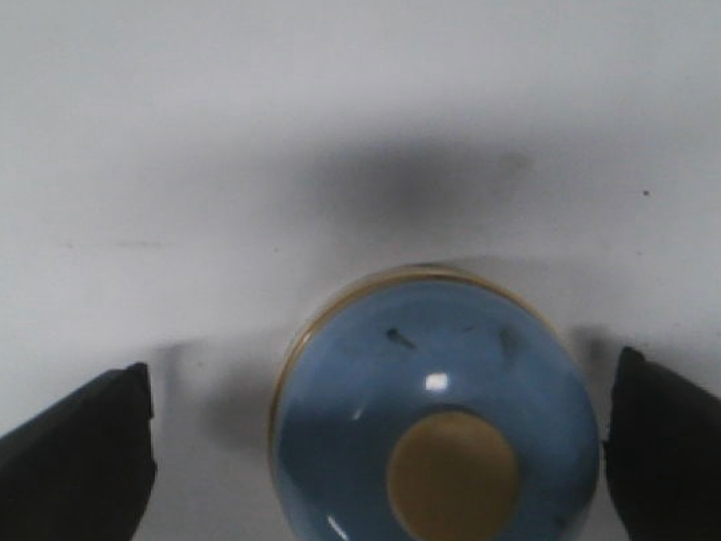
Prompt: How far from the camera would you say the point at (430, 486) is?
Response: 10.0 centimeters

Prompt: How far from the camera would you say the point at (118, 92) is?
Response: 14.1 centimeters

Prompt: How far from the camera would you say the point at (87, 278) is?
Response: 14.1 centimeters

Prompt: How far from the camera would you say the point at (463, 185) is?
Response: 14.0 centimeters

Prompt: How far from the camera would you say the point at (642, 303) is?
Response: 14.0 centimeters

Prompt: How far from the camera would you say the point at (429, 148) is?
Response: 14.1 centimeters

